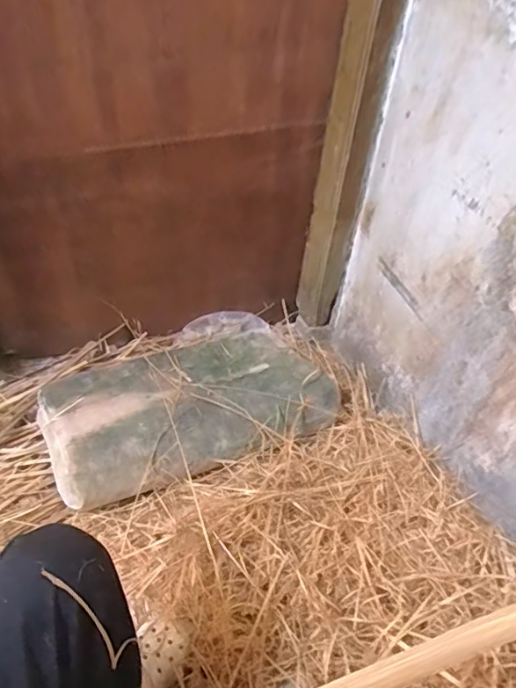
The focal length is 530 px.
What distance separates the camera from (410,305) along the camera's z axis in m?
1.097

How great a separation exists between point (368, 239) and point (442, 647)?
101.0cm

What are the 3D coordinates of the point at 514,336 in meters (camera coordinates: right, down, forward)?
(0.365, -0.004, 0.848)

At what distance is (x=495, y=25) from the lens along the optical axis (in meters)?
0.834

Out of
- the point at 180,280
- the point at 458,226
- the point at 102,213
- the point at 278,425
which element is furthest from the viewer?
the point at 180,280

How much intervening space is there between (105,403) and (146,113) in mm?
598

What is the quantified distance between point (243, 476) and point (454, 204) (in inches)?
23.19

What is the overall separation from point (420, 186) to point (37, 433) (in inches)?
35.16

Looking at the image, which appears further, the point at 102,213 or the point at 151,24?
the point at 102,213

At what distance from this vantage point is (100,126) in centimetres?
114.2

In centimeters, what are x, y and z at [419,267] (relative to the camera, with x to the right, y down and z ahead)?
(28.5, -13.0, 105.2)

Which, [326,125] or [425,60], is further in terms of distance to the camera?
[326,125]

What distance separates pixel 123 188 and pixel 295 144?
368 millimetres

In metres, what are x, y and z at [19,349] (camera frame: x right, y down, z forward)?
(-0.623, 0.015, 1.323)

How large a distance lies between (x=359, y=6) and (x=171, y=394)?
0.770m

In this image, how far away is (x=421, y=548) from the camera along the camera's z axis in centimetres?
86.2

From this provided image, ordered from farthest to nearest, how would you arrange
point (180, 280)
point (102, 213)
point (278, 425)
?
point (180, 280), point (102, 213), point (278, 425)

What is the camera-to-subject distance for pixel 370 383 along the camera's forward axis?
1245 mm

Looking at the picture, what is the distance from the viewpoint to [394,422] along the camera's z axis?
3.761 ft

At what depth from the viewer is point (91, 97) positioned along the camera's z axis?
3.606ft

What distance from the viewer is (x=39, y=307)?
4.207ft

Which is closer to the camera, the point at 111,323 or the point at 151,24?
the point at 151,24

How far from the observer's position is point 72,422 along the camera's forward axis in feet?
3.358
